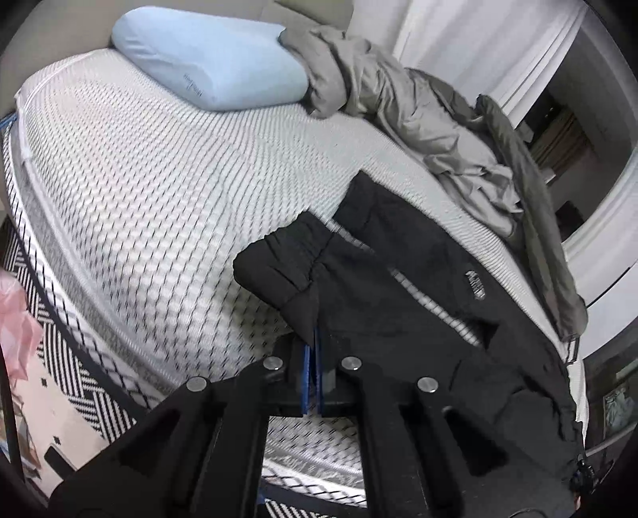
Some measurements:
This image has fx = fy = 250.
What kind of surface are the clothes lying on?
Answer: They are lying on a white, textured mattress.
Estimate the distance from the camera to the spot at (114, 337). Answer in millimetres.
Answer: roughly 119 mm
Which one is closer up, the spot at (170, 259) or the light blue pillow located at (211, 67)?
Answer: the spot at (170, 259)
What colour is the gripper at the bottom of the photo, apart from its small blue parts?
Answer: Black, with silver screws.
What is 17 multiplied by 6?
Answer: 17 multiplied by 6 is 102.
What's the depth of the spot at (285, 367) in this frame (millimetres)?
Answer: roughly 82 mm
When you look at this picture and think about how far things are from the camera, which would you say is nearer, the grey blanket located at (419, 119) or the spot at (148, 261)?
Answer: the spot at (148, 261)
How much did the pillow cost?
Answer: The photo can't tell.
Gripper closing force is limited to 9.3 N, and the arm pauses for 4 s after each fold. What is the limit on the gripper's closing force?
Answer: The closing force is limited to 9.3 N.
